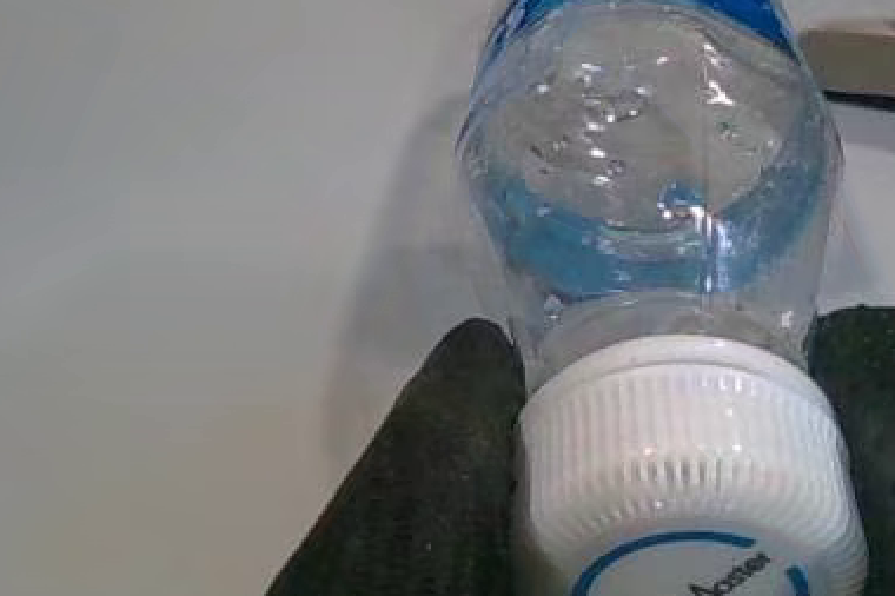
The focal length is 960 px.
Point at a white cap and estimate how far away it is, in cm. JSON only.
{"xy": [688, 540], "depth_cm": 7.3}
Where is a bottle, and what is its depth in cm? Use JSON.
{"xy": [646, 149], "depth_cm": 10.8}
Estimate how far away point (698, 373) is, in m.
0.078
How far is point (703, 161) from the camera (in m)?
0.107
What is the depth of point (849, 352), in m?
0.087
